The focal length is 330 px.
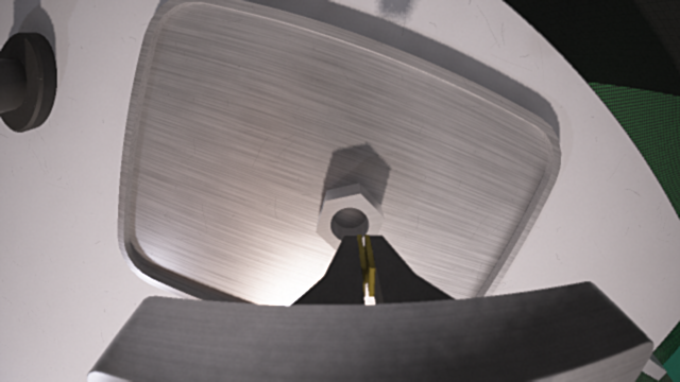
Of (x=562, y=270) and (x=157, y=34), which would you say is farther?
(x=562, y=270)

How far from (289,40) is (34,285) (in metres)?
0.417

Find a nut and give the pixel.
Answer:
[349, 200]

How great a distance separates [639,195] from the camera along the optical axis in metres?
0.219

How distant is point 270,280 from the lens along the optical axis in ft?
0.812

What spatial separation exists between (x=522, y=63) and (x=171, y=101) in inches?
9.47

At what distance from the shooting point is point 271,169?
0.712ft

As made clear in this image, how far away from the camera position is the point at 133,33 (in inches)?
7.36

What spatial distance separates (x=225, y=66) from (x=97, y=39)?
0.386 feet

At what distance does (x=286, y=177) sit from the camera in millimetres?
219

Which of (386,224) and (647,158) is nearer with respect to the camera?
(386,224)

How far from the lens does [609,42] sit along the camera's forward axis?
51.5 cm

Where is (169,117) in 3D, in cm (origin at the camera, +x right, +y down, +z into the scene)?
(-11.8, -5.1, 20.5)

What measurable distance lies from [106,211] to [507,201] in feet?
1.058

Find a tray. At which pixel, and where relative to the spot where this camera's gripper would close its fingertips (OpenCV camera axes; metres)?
[305, 131], offset (-0.032, -0.064, 0.063)

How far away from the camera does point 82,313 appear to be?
0.282 m

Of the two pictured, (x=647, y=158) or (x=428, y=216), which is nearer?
(x=428, y=216)

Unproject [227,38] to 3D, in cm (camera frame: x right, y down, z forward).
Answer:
(-7.1, -9.7, 18.8)

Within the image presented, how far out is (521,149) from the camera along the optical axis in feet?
0.681
